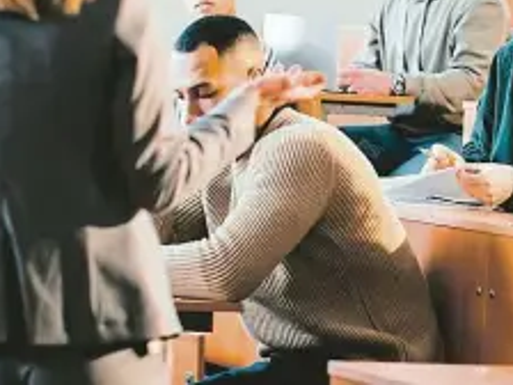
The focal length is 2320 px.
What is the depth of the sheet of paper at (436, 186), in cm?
451.2
